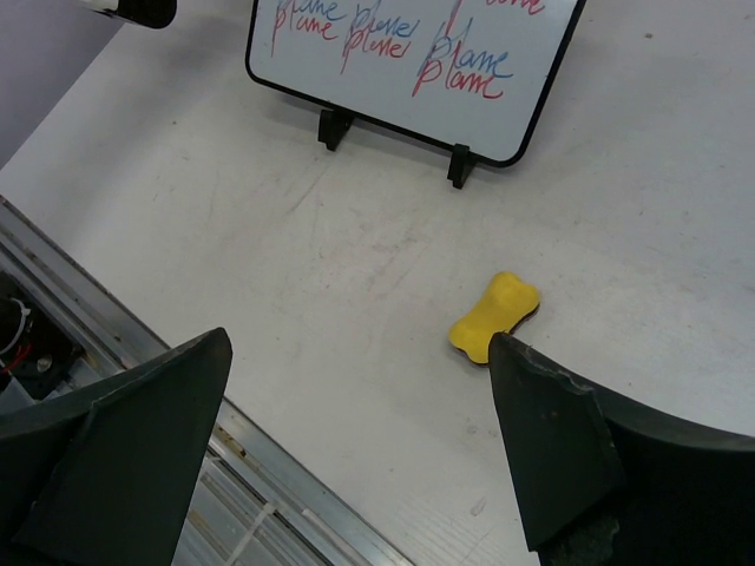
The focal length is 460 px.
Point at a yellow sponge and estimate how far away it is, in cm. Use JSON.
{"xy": [510, 301], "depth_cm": 34.7}
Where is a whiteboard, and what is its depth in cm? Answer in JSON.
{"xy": [450, 73], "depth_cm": 38.9}
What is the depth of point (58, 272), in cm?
56.2
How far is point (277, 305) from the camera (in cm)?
43.6
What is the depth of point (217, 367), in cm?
14.0
